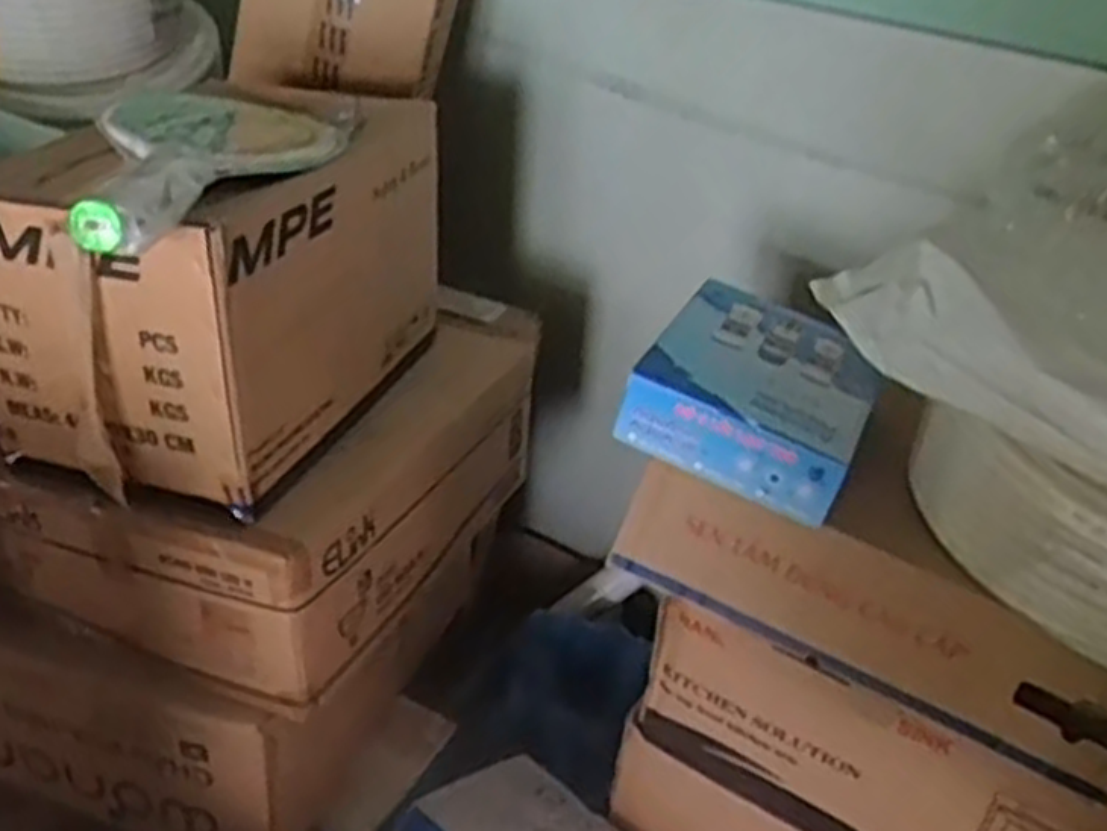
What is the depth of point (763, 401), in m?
1.141
